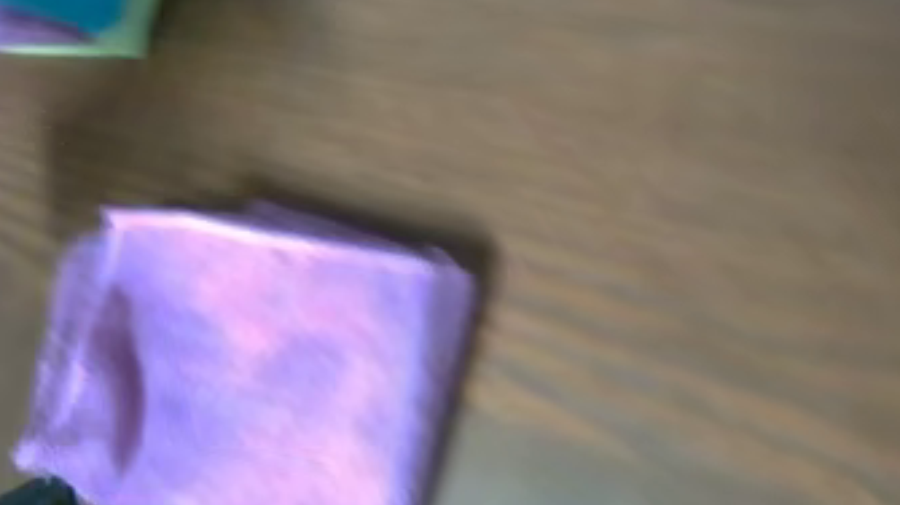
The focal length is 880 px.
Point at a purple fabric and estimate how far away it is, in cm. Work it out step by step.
Location: (253, 345)
Edges: (51, 325), (442, 421)
Size in the image = √((442 - 51)² + (421 - 325)²) = 403 px
Real size ≈ 16.5 cm
Depth = focal length × real size / size in the image = 880 × 16.5 / 403 = 36.0 cm
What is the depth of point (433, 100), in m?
0.390
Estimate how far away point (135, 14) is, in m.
0.437
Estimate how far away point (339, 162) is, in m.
0.395
